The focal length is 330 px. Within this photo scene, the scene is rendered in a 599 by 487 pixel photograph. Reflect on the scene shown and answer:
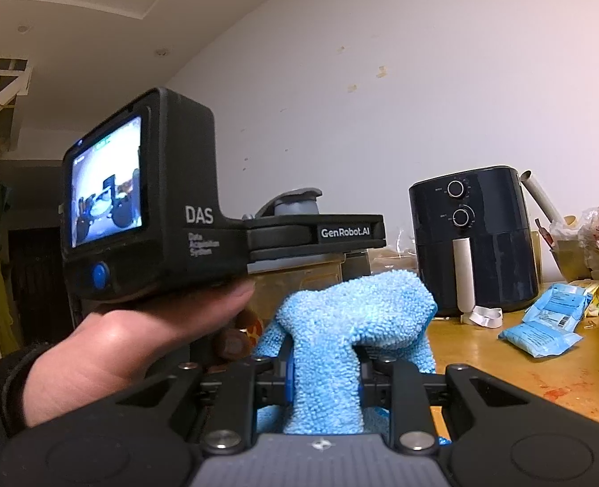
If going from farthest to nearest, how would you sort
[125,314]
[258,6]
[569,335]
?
[258,6] → [569,335] → [125,314]

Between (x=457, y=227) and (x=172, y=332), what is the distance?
59.8 centimetres

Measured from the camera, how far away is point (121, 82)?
203.0cm

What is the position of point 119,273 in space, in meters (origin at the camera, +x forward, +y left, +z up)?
(0.110, 0.068, -0.010)

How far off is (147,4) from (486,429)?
84.81 inches

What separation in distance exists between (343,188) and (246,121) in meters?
0.708

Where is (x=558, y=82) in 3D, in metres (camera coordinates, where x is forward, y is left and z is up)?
(0.743, -0.844, 0.560)

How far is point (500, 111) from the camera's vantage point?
0.892 metres

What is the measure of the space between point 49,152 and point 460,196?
3110 mm

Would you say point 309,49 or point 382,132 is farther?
point 309,49

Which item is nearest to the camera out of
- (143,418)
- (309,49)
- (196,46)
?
(143,418)

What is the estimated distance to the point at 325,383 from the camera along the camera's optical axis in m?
0.101

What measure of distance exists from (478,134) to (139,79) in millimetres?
2306

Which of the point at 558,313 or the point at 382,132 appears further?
the point at 382,132

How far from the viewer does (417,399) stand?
0.070 metres

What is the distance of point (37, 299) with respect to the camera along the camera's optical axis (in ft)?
9.103

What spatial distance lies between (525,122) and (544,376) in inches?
36.69

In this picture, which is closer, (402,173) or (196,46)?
(402,173)

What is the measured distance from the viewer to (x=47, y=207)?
307.2 cm

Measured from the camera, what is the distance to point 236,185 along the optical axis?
5.527 ft

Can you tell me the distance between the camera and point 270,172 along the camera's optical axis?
1.531 meters

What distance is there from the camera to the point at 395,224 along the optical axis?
1.163 m

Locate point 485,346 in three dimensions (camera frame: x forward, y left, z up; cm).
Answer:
(40.4, -26.8, -14.6)
